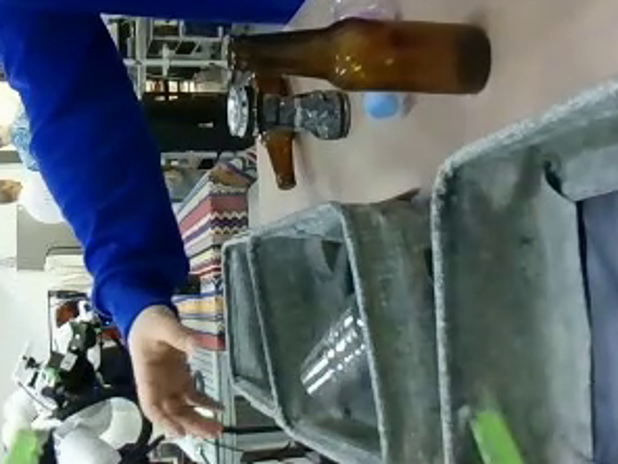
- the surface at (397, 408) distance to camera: 1.8 ft
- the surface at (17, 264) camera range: 16.5 ft
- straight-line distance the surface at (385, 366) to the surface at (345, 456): 0.5 ft
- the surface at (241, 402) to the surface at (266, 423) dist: 0.4 ft
